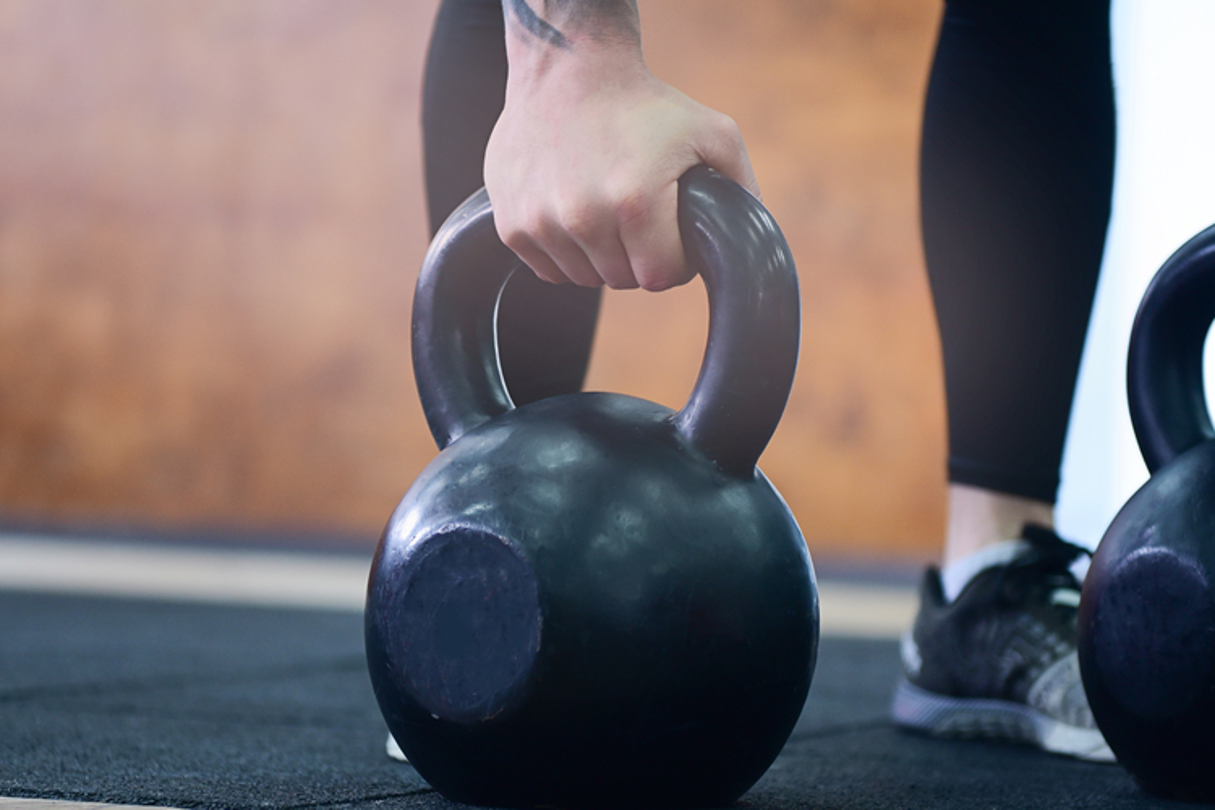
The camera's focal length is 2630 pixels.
<question>Measure the black kettlebell at [600, 546] for me, longest side. No need to be exact.</question>
<answer>0.3 m, roughly.</answer>
<question>The sneaker at [1003, 653] — how wide is it in reality? No need to be exact.</question>
<answer>My estimate is 0.1 m.</answer>
<question>Tell me how wide the black kettlebell at [600, 546] is. No need to be exact.</question>
<answer>Best guess: 0.2 m.</answer>
<question>Is the kettlebell handle at [726, 357] farther from the camera than the shoe sole at [993, 723], or is it the other way around?</question>
<answer>The shoe sole.</answer>
<question>Of the two, the sneaker at [1003, 653] and the black kettlebell at [600, 546], which is closest to the camera?</question>
<answer>I'd say the black kettlebell.</answer>
